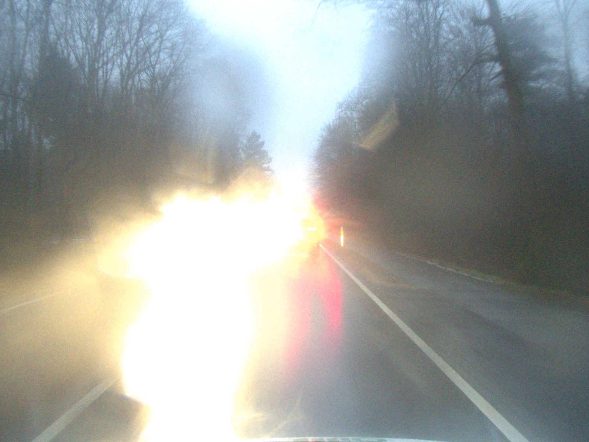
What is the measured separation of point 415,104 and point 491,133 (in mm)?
7324

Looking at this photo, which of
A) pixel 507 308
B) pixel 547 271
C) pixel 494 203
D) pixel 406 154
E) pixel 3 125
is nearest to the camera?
pixel 507 308

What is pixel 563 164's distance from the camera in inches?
863

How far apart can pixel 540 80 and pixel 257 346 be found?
19971mm

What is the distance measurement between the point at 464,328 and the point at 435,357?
1.95 meters

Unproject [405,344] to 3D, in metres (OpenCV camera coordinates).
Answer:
(1.37, 1.45, 7.30)

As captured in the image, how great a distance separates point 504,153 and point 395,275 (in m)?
15.3

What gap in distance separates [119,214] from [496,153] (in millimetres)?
25547

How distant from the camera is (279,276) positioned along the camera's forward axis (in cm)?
2154

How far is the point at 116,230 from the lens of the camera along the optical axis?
136 feet

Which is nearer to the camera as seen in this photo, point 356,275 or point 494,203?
point 356,275

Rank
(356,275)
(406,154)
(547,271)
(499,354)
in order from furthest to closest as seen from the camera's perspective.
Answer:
(406,154)
(547,271)
(356,275)
(499,354)

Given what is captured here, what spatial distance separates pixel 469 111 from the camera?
31573 mm

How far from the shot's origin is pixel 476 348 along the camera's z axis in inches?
280

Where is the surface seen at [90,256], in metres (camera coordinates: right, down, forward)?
(-10.04, 1.66, 29.51)

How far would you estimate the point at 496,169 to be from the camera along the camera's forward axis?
28.5 meters

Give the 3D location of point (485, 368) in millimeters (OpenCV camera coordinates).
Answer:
(2026, 1484, 6250)

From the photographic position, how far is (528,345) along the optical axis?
7549 millimetres

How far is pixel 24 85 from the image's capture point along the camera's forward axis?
27.4 meters

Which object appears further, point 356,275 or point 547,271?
point 547,271

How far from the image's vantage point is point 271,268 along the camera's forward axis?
845 inches

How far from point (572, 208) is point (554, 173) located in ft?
4.67

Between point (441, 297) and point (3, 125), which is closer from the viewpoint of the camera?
point (441, 297)
